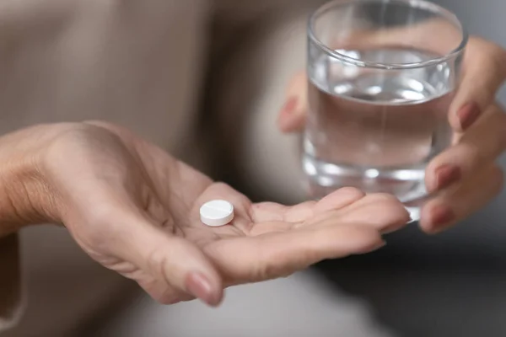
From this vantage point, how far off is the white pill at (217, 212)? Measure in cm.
44.1 centimetres.

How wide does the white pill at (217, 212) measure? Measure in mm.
13 millimetres.

